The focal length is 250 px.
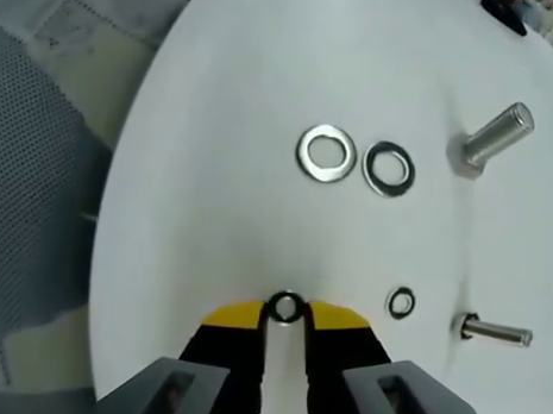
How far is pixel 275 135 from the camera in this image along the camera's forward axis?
0.145 m

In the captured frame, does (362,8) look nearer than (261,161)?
No

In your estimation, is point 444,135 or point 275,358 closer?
point 275,358

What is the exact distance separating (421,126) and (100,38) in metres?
0.307

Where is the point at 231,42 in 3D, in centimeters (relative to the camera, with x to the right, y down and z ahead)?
(-3.6, -12.8, 16.4)

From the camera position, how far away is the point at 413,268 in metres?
0.126

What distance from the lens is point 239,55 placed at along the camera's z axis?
0.526ft

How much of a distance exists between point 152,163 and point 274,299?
0.108 m

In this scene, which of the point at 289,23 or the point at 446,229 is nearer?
the point at 446,229

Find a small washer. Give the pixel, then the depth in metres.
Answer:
(287, 308), 0.123 metres

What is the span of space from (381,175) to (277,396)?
141 mm

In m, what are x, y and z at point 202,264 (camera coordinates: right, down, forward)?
(-0.039, 0.031, 0.129)

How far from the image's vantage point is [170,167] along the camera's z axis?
0.142 meters

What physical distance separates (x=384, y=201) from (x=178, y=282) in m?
0.123

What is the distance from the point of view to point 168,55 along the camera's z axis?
164 millimetres

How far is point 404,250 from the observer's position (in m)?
0.128

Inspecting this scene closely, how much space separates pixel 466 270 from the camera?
0.406 ft

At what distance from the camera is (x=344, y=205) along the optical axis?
0.135 m
